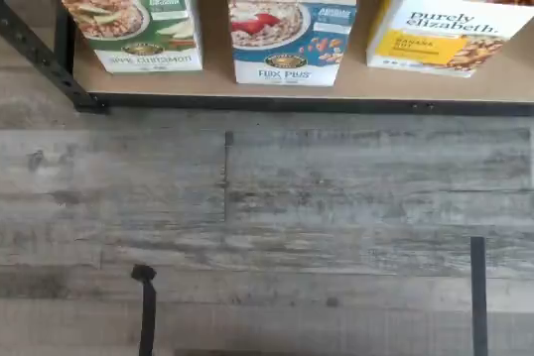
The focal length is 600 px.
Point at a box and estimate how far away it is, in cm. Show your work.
Position in the image: (288, 42)
Opposite edges: (232, 43), (346, 43)
Span in the image = 346 - 232 = 114 px
Physical span: about 12.3 cm
Depth = focal length * physical span / span in the image = 600 * 12.3 / 114 = 64.7 cm
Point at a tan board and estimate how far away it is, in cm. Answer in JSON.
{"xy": [504, 79], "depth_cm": 76.5}
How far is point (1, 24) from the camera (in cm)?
58.3
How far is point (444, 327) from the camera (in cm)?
82.8
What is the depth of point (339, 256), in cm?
84.2
